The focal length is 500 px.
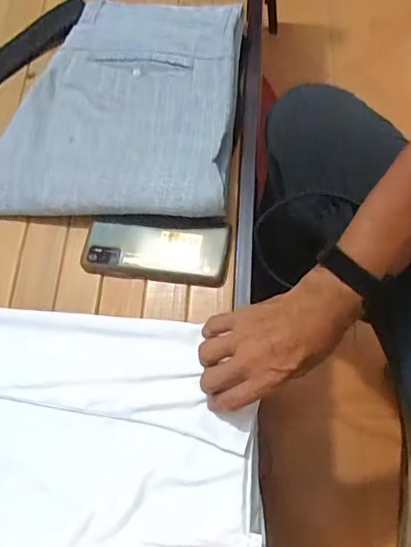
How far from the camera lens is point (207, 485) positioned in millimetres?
476

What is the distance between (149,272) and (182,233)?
0.057 metres

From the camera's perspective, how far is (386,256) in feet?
1.330

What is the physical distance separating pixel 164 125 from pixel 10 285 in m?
0.264

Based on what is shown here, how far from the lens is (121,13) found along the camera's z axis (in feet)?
2.166

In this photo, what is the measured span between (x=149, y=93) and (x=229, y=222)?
0.192 meters

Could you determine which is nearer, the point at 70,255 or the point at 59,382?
the point at 59,382

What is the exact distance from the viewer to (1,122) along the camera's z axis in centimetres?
67.1

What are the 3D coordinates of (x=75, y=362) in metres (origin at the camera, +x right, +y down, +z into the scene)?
(-0.131, 0.092, 0.543)

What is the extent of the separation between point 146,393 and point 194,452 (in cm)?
7.6

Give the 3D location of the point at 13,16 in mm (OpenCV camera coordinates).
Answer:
(-275, -379, 775)

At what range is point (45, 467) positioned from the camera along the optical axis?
0.511 meters

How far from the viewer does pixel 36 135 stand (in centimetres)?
62.3

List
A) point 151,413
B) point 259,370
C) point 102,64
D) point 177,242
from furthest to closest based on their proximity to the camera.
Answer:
point 102,64 → point 177,242 → point 151,413 → point 259,370

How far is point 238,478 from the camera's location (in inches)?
18.60

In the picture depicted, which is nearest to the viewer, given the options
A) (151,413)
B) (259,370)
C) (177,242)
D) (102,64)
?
(259,370)

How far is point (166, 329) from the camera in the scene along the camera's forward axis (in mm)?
536

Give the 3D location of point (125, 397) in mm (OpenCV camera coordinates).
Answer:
(-77, 124, 515)

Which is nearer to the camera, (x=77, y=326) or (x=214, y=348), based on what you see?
(x=214, y=348)

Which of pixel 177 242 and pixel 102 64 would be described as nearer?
pixel 177 242

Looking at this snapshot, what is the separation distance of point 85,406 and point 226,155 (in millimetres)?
310

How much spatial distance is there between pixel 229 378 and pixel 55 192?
29.4 cm

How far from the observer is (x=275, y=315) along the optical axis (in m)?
0.453
